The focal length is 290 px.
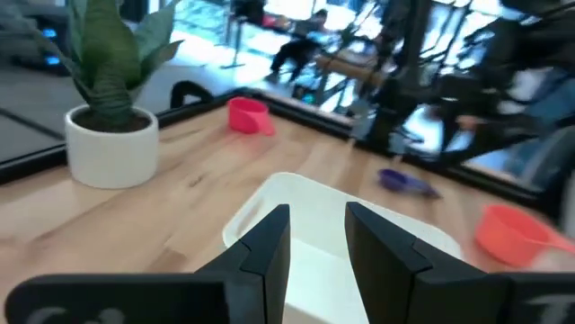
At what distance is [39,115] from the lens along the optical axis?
7.259ft

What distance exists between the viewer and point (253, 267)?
0.06 m

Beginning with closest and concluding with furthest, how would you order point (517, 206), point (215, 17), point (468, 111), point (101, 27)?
point (101, 27) < point (468, 111) < point (517, 206) < point (215, 17)

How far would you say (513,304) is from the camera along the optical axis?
3.6cm

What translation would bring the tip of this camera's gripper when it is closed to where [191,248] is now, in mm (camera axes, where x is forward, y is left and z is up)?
(195, 113, -69)

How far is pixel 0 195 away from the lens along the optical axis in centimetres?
30.8

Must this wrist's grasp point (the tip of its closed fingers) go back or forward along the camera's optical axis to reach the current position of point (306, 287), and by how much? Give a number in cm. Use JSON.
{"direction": "forward", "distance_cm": 18.3}

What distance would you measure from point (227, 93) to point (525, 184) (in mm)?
713

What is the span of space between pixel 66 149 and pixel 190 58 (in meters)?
3.86

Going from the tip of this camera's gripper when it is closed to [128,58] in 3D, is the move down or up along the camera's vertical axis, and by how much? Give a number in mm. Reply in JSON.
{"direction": "up", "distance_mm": 131}

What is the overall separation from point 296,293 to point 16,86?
3.42 meters

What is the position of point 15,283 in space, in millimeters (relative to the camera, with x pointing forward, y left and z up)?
(233, 222, -95)

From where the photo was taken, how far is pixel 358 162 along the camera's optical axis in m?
0.61

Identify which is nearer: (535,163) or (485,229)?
(485,229)

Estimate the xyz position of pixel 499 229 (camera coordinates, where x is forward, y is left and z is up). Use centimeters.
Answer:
(40.2, -29.3, -9.0)

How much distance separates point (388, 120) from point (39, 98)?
3.03m

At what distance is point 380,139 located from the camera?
66.1 cm

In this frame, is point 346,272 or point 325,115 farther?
point 325,115

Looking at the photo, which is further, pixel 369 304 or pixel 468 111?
pixel 468 111

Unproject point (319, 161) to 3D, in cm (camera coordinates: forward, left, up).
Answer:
(56.7, -5.7, 0.7)

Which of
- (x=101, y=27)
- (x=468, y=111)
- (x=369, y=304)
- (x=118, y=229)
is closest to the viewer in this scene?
(x=369, y=304)

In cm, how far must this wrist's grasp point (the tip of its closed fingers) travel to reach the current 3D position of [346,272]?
24.0

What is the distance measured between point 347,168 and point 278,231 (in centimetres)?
49.9

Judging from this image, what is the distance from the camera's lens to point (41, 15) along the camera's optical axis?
2.79 meters

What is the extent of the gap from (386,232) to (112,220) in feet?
1.06

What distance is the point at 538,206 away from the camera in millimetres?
596

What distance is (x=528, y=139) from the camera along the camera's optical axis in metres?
0.36
